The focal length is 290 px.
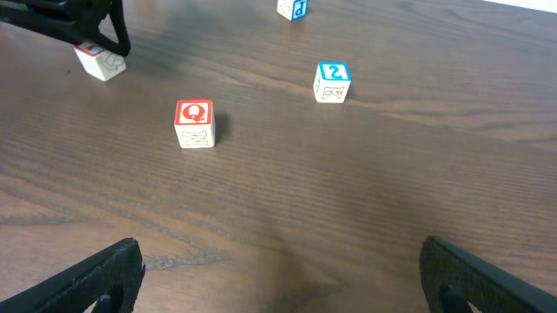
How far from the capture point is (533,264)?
0.722ft

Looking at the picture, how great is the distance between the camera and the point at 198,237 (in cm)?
20.9

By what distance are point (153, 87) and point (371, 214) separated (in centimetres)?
24.7

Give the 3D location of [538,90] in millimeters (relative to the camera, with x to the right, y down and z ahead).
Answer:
(323, -82, 353)

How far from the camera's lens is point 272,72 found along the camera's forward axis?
32.8 cm

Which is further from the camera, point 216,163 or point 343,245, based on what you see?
point 216,163

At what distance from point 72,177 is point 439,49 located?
0.451 metres

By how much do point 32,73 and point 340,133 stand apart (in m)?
0.325

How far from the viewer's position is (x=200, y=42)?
35.1 cm

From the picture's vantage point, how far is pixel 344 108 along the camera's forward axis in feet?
0.997

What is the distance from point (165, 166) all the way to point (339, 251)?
15.8cm

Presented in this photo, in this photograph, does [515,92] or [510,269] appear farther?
[515,92]

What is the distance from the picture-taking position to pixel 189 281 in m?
0.192

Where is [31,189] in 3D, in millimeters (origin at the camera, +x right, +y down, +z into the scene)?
(-193, 25, 220)

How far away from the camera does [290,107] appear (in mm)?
298

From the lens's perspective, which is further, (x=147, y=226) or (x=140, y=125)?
(x=140, y=125)

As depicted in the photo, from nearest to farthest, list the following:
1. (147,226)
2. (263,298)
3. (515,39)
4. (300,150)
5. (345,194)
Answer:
(263,298) < (147,226) < (345,194) < (300,150) < (515,39)

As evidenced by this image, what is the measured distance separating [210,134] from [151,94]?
98 millimetres

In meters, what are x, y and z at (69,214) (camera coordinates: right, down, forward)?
(-0.156, 0.043, 0.211)

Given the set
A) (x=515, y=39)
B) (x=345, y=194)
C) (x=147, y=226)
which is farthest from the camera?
(x=515, y=39)

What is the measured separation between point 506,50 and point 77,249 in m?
0.552

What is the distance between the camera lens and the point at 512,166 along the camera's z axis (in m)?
0.276

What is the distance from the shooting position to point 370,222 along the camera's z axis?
229 mm
